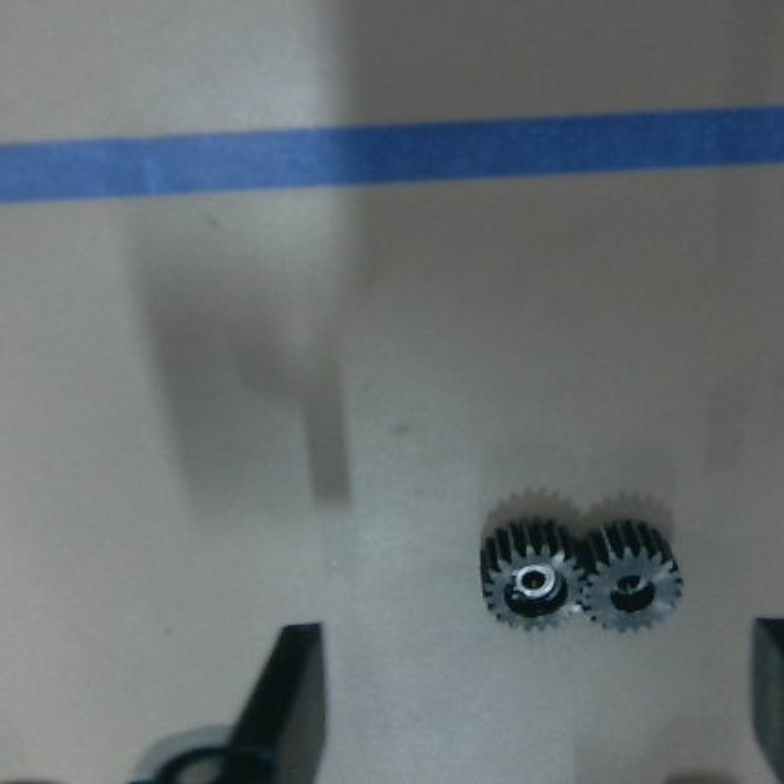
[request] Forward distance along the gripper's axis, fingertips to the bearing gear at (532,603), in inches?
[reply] roughly 0.7 inches
